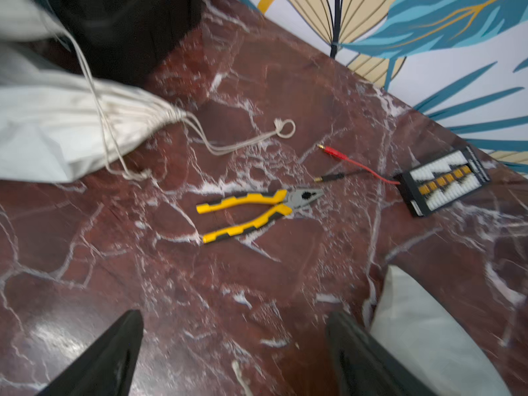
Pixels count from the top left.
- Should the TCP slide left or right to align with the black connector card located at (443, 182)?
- Right.
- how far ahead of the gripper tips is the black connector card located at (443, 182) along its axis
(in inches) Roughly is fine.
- 10 inches.
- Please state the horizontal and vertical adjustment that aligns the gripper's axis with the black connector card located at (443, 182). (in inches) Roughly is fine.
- Right 12 inches, down 2 inches.
